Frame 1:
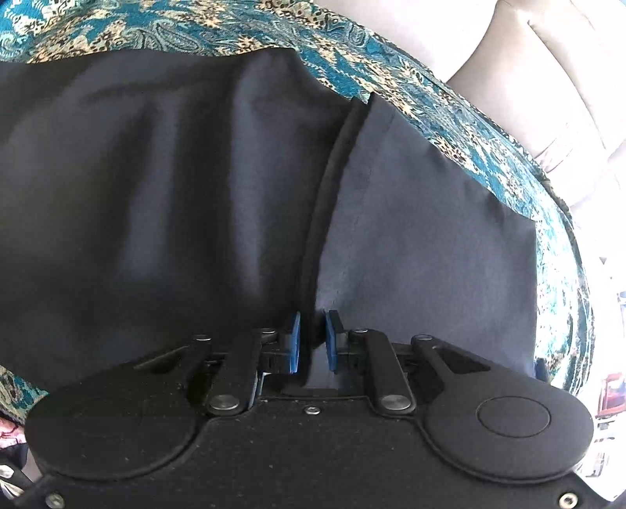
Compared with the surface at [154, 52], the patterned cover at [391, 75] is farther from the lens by 6.9 in.
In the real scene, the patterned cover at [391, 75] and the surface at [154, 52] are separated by 11.5 in, point to point.
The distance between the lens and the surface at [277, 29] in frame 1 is 10.4 in.
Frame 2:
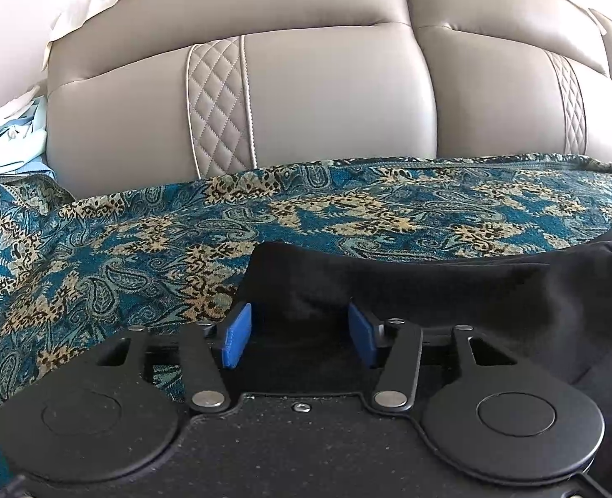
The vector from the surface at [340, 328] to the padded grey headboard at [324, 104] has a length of 13.7 in.
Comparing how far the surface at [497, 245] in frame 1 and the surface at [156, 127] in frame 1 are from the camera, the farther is the surface at [497, 245] in frame 1.
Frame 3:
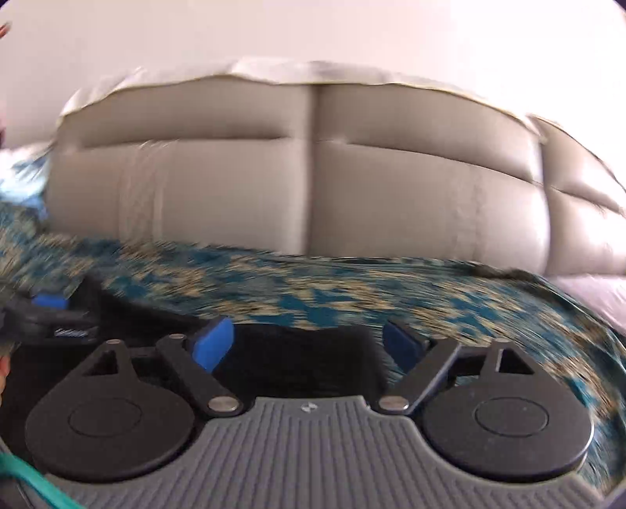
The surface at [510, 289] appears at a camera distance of 17.2 in.
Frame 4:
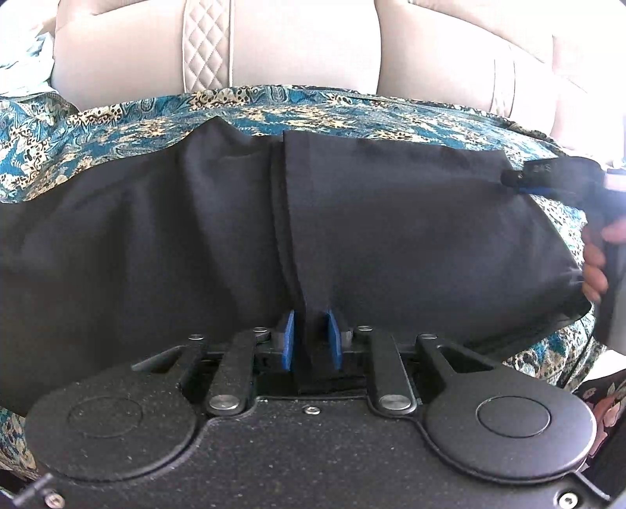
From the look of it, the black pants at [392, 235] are 7.7 in from the camera.
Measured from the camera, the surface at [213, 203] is 7.9 in away.
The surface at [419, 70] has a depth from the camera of 19.6 in.
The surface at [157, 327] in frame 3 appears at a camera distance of 7.9 in.
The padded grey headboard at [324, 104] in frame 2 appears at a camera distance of 15.6 in.
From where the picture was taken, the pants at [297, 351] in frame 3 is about 8.4 in away.
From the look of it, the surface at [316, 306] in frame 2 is 5.8 in from the camera.
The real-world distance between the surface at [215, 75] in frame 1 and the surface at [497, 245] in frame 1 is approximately 11.3 in.
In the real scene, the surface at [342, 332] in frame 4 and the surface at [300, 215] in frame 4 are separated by 4.0 in, point to point.
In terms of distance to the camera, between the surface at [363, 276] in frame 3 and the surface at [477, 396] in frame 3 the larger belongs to the surface at [363, 276] in frame 3.
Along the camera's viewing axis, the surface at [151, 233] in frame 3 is 20.2 in out.
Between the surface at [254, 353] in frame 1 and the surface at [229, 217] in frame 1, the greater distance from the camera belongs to the surface at [229, 217] in frame 1.
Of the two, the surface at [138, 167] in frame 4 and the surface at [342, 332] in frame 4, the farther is the surface at [138, 167] in frame 4.
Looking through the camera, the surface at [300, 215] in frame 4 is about 7.8 in away.
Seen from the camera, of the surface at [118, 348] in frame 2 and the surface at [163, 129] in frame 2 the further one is the surface at [163, 129] in frame 2.
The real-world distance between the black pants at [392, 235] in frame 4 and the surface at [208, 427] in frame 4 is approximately 6.7 in.
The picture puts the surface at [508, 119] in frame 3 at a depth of 23.3 in.
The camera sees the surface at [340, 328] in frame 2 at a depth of 5.6 in.
